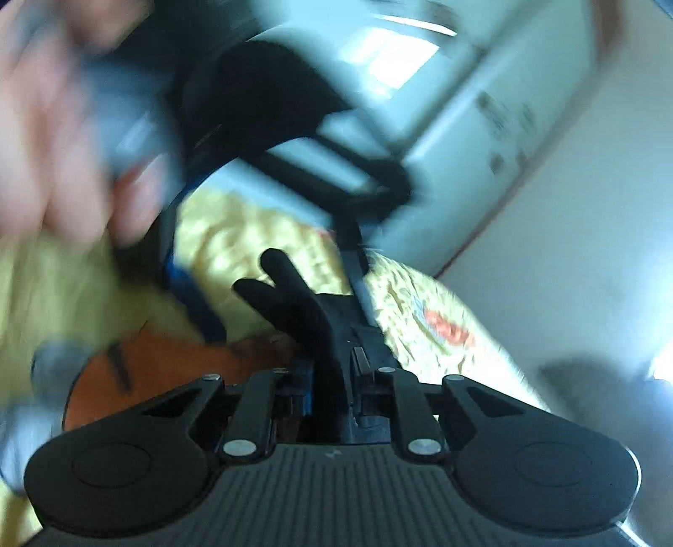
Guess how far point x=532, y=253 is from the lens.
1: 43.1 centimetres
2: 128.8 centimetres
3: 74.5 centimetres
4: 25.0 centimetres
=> 2
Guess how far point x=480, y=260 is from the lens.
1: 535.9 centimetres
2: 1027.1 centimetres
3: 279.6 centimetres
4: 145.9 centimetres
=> 4
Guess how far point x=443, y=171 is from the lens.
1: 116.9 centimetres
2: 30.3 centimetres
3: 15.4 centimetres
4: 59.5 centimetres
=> 1
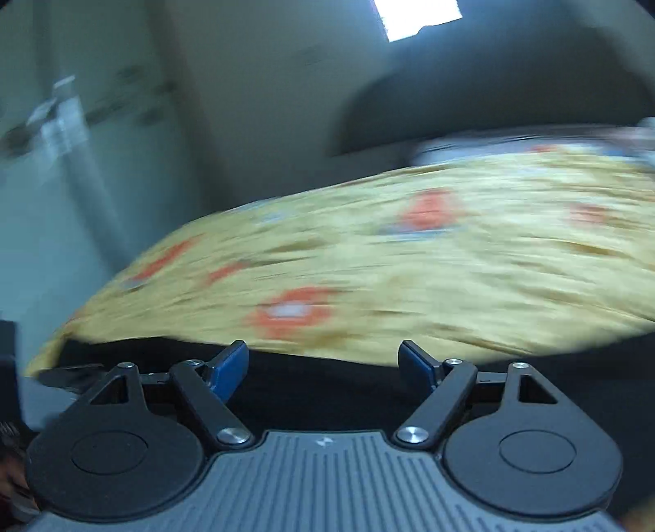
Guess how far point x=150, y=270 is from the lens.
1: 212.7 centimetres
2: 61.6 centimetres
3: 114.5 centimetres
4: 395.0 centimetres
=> 2
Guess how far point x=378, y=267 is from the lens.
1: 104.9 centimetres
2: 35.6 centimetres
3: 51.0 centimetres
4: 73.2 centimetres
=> 2
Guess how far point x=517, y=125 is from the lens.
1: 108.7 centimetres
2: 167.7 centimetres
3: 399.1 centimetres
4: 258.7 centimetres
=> 1
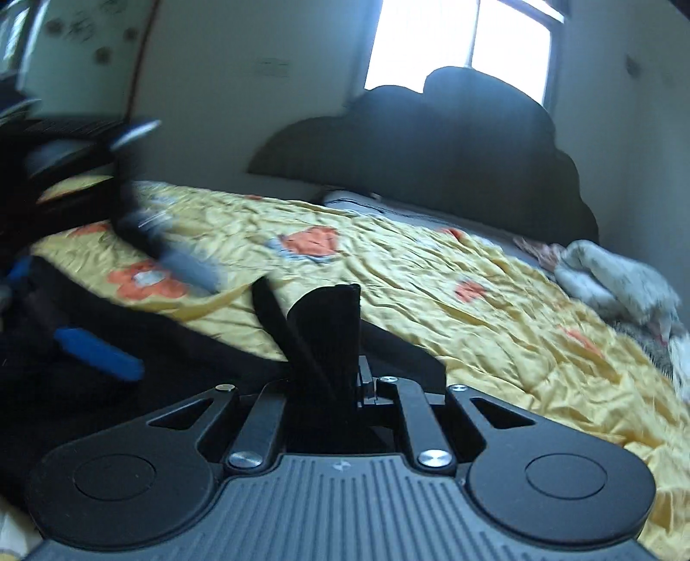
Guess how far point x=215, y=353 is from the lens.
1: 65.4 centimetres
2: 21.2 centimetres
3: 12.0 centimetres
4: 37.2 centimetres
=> 2
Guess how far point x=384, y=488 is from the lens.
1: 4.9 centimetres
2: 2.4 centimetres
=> 1
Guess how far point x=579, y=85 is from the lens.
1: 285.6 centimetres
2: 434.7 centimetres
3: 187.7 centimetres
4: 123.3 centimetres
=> 4
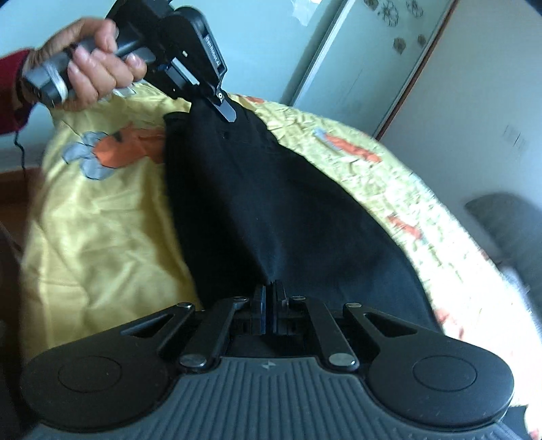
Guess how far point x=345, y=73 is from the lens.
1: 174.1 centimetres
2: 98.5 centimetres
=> 2
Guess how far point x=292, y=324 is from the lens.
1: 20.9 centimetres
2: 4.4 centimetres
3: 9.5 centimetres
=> 3
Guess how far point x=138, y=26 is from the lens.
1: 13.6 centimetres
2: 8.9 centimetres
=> 1
